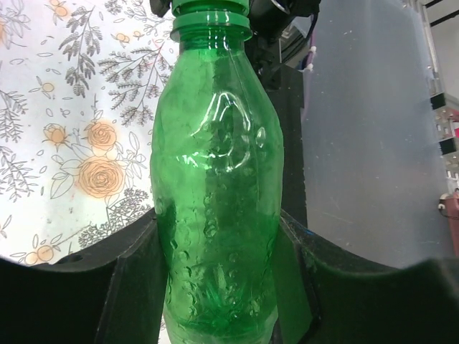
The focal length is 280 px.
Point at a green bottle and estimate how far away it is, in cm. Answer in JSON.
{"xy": [217, 155], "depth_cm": 9.5}
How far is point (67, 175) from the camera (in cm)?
25.0
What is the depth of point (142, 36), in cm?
32.2
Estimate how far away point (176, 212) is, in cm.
10.1
